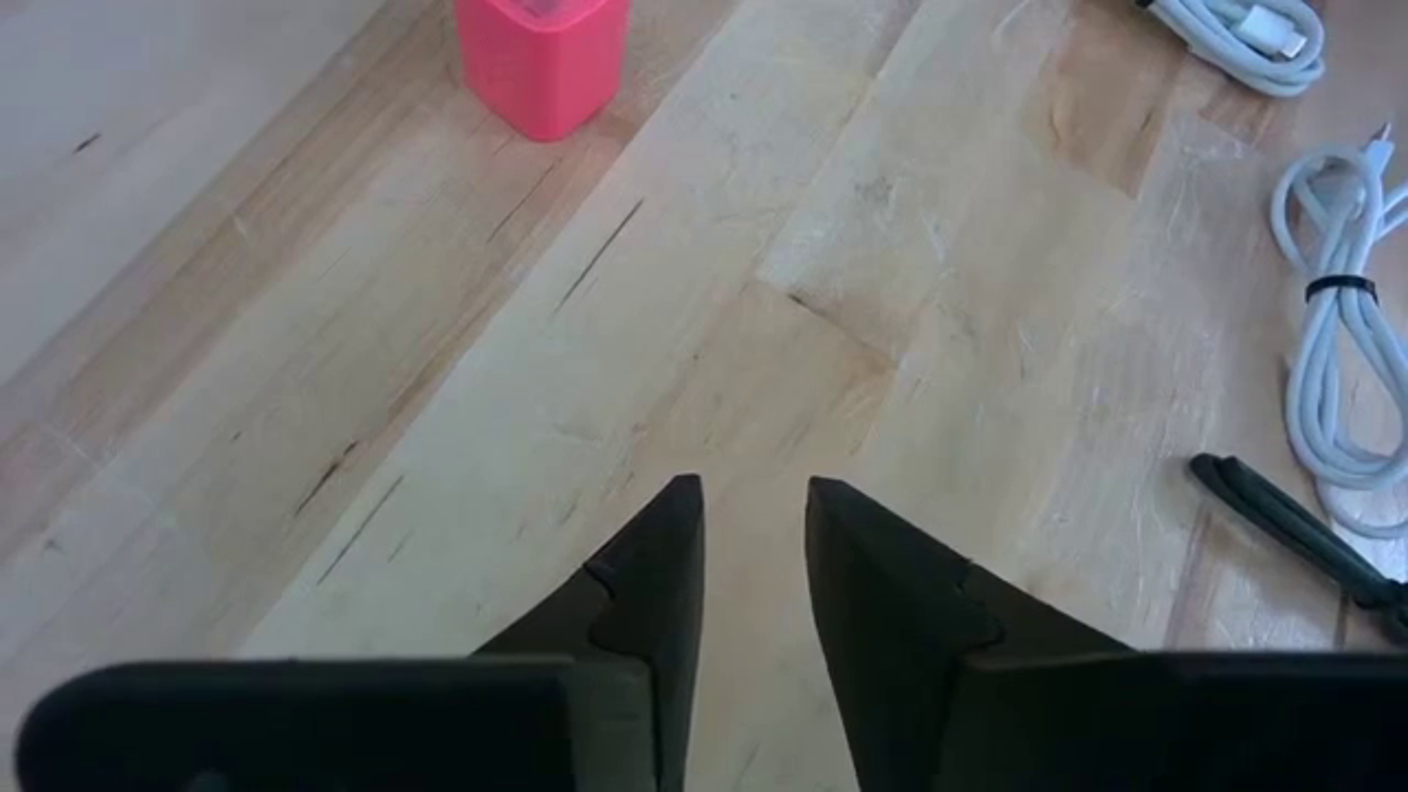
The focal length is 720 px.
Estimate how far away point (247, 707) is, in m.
0.033
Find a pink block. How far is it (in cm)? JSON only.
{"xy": [544, 45], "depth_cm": 15.3}
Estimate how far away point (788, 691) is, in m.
0.152
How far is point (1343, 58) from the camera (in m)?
0.257
